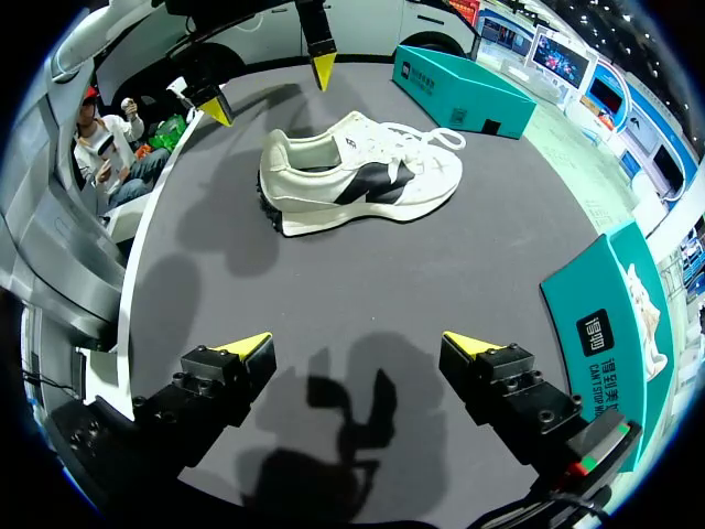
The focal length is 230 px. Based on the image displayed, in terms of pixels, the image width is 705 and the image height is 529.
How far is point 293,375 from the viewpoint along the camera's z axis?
8.32 inches

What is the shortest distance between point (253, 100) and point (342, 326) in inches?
25.69

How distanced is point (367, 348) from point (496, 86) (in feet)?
2.61

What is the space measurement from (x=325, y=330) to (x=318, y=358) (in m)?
0.03

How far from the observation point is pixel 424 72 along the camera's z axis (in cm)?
44.3

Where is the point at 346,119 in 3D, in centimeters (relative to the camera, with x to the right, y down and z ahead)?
(-1.0, -16.2, 24.7)

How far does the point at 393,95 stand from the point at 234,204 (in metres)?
0.54

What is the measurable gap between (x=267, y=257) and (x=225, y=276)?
61 mm

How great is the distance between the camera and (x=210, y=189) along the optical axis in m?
0.34

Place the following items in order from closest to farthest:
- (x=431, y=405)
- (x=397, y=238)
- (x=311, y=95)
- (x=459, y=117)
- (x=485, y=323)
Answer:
(x=431, y=405)
(x=485, y=323)
(x=397, y=238)
(x=459, y=117)
(x=311, y=95)

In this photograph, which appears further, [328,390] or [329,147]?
[329,147]

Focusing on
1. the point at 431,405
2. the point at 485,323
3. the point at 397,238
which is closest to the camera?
the point at 431,405

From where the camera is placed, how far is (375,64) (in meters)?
0.76

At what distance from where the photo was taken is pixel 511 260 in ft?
0.96

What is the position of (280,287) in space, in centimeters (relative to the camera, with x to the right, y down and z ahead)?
(-8.6, 3.8, 25.9)

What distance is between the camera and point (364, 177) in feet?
0.82

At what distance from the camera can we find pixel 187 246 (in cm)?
27.9

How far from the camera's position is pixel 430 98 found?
0.47 metres

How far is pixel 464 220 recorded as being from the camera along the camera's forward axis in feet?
1.06

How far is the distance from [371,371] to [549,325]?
10.55 inches

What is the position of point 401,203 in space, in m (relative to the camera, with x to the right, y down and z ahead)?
(0.060, -0.066, 0.291)

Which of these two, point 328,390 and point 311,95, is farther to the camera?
point 311,95

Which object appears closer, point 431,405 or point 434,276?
point 431,405
